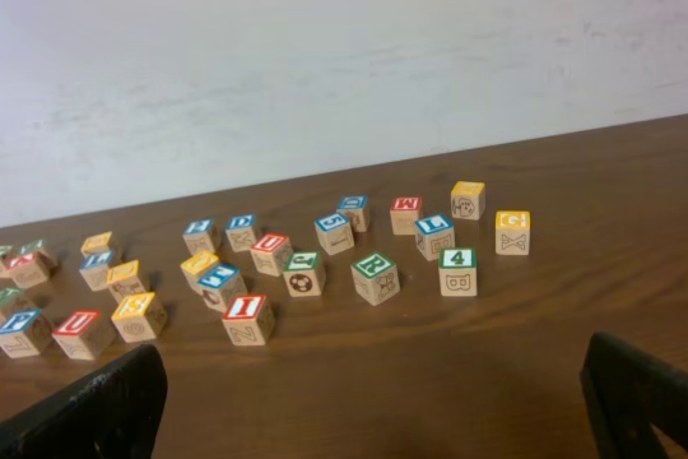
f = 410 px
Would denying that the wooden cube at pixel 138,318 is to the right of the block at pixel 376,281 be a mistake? no
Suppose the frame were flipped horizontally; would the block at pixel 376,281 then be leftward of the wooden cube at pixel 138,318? yes
